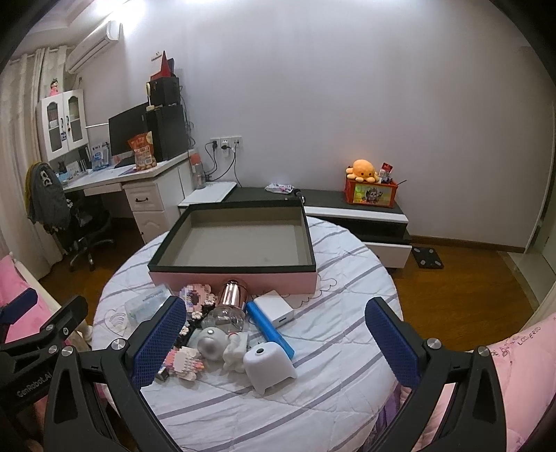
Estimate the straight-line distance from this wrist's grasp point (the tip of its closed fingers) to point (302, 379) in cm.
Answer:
16.3

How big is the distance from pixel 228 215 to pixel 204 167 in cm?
120.5

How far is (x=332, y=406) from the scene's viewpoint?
0.182 m

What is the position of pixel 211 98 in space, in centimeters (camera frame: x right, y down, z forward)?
(-44.2, -98.5, 123.4)

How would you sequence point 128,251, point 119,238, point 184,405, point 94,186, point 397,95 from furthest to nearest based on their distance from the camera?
point 119,238, point 128,251, point 94,186, point 397,95, point 184,405

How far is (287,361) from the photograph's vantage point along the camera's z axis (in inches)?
8.32

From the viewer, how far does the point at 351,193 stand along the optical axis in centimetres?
126.4

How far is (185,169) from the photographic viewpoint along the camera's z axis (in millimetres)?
1359

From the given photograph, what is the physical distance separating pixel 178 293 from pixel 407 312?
121.7cm

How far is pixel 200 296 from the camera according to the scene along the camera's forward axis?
309mm

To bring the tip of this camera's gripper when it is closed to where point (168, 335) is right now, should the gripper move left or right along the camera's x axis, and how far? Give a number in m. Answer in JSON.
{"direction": "left", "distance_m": 0.050}

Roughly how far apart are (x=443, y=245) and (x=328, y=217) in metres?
1.299

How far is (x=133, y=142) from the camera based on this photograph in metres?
0.988

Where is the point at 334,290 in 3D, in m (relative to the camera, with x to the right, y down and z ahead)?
(0.099, 0.086, 0.339)

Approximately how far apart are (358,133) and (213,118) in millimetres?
1016

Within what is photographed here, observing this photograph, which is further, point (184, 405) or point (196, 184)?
point (196, 184)

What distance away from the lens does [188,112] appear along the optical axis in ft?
4.288

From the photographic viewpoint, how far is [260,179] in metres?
1.535

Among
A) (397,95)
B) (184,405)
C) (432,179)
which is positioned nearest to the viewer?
(184,405)

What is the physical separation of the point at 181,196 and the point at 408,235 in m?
1.534

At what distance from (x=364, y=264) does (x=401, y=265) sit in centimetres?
110.3

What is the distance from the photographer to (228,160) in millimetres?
1486

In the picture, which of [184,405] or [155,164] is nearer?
[184,405]

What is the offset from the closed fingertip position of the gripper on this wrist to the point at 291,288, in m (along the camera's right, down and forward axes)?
(0.027, 0.042, 0.201)

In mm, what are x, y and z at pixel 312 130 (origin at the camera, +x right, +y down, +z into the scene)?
(256, -713, 1283)

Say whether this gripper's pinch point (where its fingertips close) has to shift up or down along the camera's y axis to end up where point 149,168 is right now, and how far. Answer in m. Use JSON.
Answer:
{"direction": "up", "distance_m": 0.457}

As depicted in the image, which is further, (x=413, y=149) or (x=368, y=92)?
(x=413, y=149)
